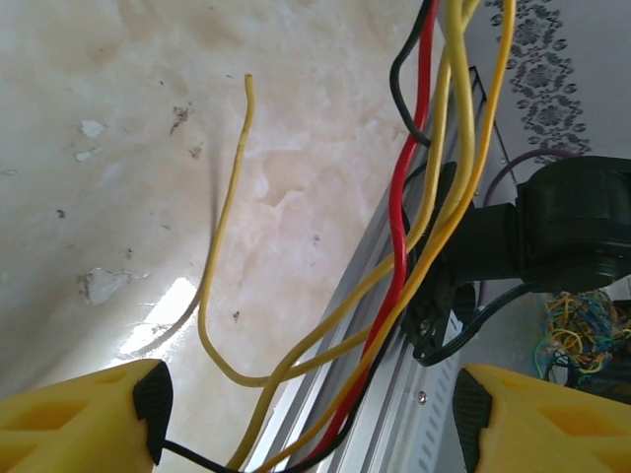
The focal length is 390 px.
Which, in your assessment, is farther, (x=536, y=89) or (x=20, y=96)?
(x=536, y=89)

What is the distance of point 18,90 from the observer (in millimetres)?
124

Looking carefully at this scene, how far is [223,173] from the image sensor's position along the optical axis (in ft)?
0.60

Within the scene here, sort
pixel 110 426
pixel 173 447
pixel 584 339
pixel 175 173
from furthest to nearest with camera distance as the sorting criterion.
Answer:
pixel 584 339, pixel 175 173, pixel 173 447, pixel 110 426

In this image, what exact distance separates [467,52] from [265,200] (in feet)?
1.50

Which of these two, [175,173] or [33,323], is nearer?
[33,323]

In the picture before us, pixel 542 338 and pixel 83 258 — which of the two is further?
pixel 542 338

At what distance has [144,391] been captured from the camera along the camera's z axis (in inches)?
3.21

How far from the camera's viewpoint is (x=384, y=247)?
0.28 metres

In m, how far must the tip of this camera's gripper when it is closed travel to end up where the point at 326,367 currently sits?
0.13

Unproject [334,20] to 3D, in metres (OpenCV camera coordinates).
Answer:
(0.018, -0.157, 0.275)

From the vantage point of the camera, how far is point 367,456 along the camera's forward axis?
0.777ft

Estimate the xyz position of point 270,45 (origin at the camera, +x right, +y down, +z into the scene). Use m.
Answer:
(-0.022, -0.110, 0.219)

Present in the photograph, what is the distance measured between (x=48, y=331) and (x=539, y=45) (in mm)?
582

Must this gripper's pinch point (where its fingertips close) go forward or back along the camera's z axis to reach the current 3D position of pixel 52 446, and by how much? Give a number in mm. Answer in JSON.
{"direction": "back", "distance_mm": 36}

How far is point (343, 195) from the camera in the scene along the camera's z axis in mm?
254

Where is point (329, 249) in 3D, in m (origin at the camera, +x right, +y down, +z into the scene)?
(0.013, 0.006, 0.236)

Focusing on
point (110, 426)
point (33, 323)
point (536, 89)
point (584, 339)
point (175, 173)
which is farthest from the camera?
point (584, 339)

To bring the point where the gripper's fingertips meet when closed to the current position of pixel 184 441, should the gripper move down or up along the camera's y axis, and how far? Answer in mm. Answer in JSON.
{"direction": "down", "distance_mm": 45}

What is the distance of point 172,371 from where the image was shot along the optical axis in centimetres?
15.1

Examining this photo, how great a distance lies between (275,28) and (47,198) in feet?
0.53

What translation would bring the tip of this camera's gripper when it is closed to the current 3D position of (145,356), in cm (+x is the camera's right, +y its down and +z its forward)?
(-6.2, 0.9, 5.1)

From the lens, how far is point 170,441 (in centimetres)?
14.1

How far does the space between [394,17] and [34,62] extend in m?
0.32

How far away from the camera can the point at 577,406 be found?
71mm

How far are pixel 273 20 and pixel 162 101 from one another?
102 mm

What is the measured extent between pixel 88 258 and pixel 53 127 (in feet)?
0.15
